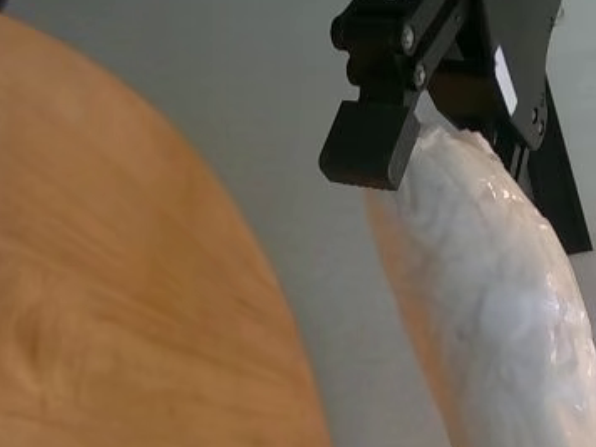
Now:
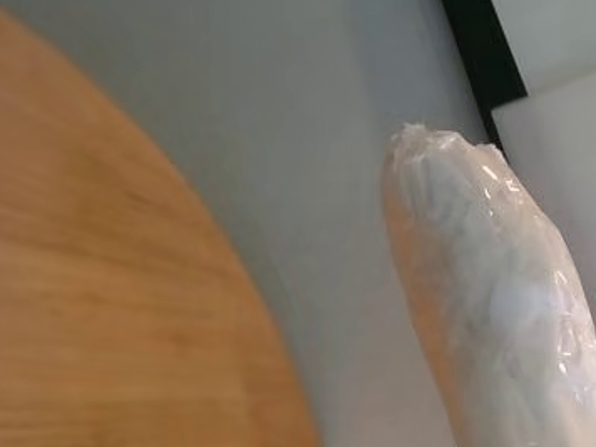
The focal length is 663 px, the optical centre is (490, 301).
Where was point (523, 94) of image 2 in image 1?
[588, 246]
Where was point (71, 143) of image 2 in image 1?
[204, 249]
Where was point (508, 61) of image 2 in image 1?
[577, 213]
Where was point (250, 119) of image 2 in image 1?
[327, 225]
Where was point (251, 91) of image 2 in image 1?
[333, 199]
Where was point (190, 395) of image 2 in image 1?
out of view
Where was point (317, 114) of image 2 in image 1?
hidden
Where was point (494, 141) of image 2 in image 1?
hidden
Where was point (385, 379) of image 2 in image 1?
out of view
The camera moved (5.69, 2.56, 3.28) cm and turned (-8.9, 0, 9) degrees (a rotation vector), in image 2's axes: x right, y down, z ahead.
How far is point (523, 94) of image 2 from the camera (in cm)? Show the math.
In image 1: (588, 246)
Lens distortion: small
Corrected for the turn = (588, 246) rotated by (8.9, 0, -9) degrees = (572, 125)
Disparity in x = 572 − 523 = 49 px
Pixels from centre = 572 − 490 = 82 px
Depth = (focal length × move right − pixels from centre × move ahead) / disparity = (663 × 5.69 − 82 × 3.28) / 49 = (3772.47 − 268.96) / 49 = 3503.51 / 49 = 71.5 cm
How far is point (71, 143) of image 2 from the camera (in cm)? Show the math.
In image 1: (204, 249)
Lens distortion: too large to triangulate
Depth ≈ 40.6 cm
